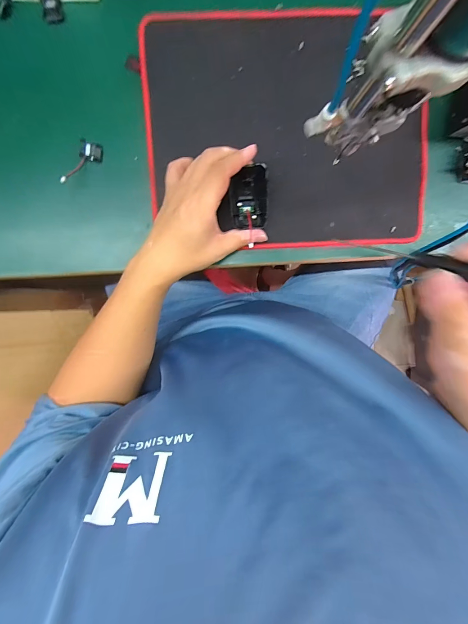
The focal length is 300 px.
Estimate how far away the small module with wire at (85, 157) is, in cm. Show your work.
Edges: (85, 140), (61, 184)
Physical span ~ 5.9 cm
Span in the image = sqrt((85 - 61)**2 + (184 - 140)**2) = 50 px
Depth = focal length * physical span / span in the image = 300 * 5.9 / 50 = 35.4 cm
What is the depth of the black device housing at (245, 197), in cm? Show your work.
Edges: (244, 166), (244, 230)
Physical span ~ 7.6 cm
Span in the image = 230 - 166 = 64 px
Depth = focal length * physical span / span in the image = 300 * 7.6 / 64 = 35.6 cm
